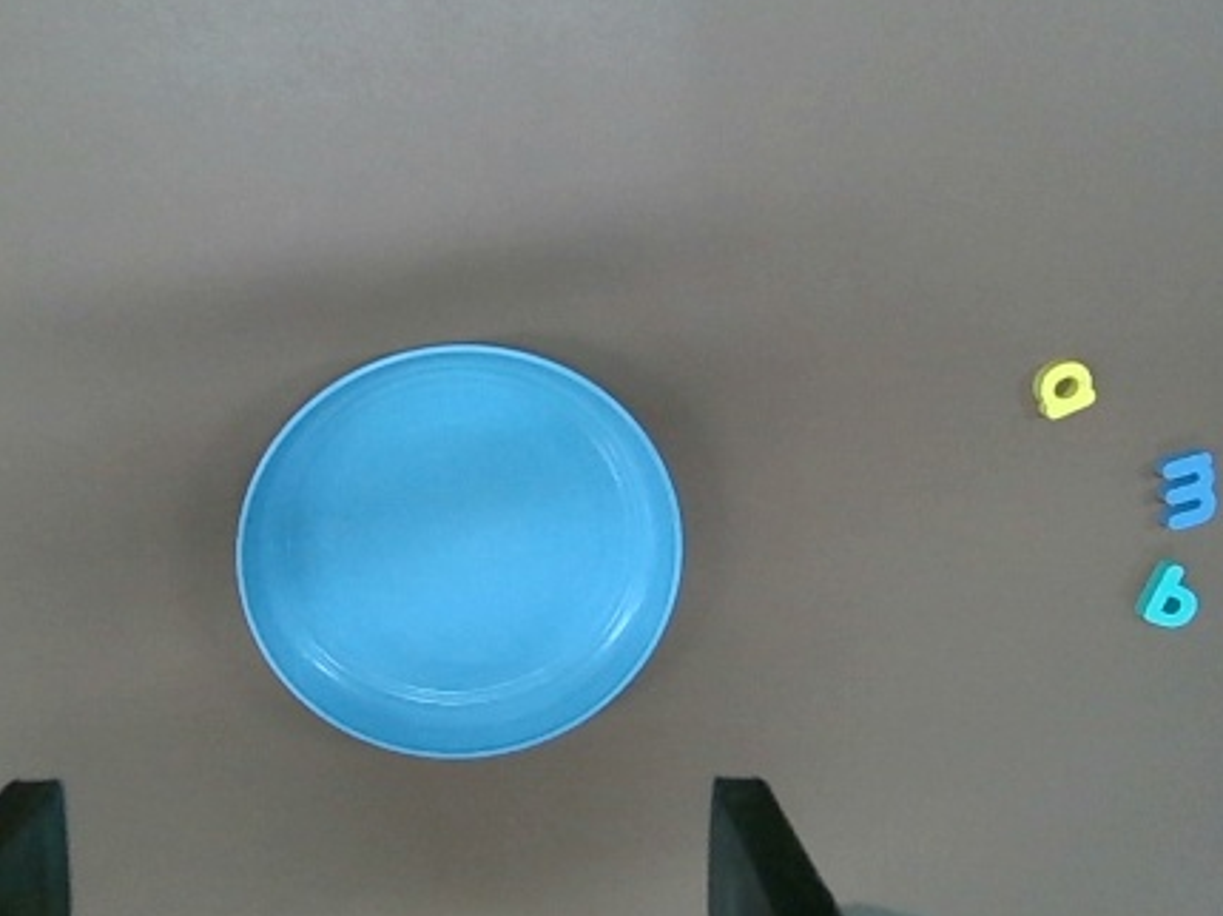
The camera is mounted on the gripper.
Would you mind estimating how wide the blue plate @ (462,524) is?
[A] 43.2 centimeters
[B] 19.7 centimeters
B

